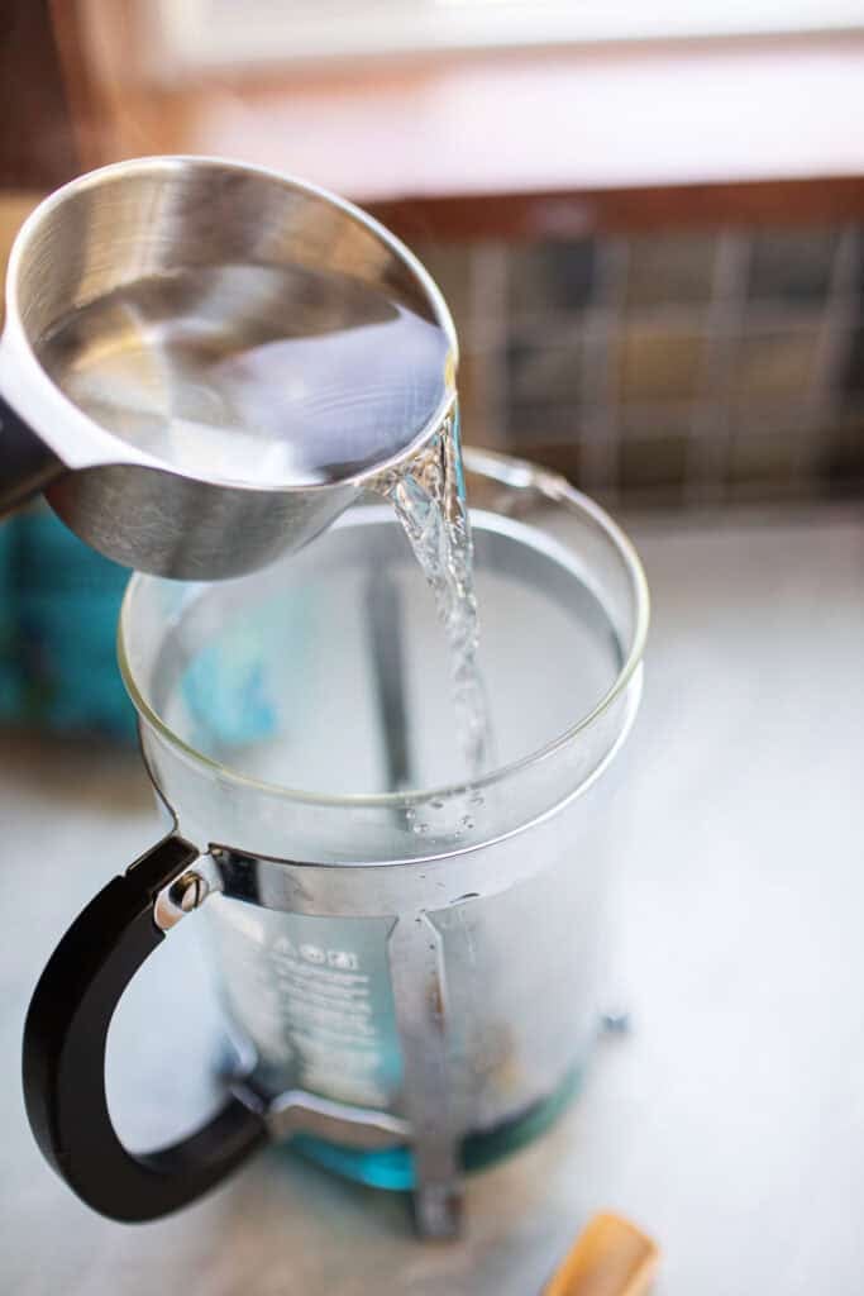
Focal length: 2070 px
How far into the scene is the black handle at (84,1059), counting from the camera (cm)?
43.2

How far into the scene is the metal rim of carafe at (501,773), counting from the camera (cm)?
43.8

How far into the scene is the surface at (421,396), counting from the camera (cm)?
45.6

How far into the scene is the surface at (211,530), counting from the camera (cm)?
42.5

How far into the scene is the surface at (461,1011), counting from the camera (cm)?
48.5

How far into the scene is the surface at (825,290), counting from the camera (cm)?
65.1

how far apart the metal rim of carafe at (501,773) and the black handle at (84,1059)
In cm, please.
10.6

